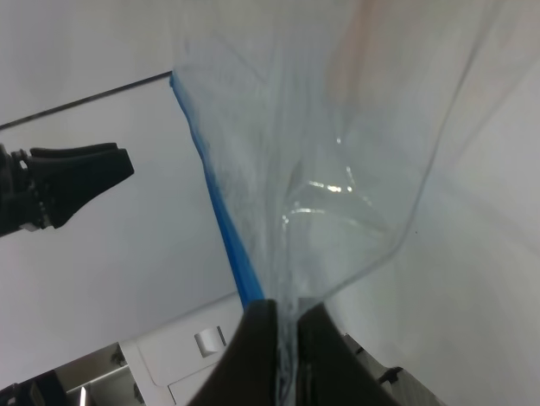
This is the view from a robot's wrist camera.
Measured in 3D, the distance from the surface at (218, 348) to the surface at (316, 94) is 118.8 cm.
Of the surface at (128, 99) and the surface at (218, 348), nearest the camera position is the surface at (128, 99).
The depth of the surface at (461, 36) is 25.1 cm.
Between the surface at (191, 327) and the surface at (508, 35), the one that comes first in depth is the surface at (508, 35).
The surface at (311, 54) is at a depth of 40.1 cm.
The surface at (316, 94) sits 41.7 cm from the camera.
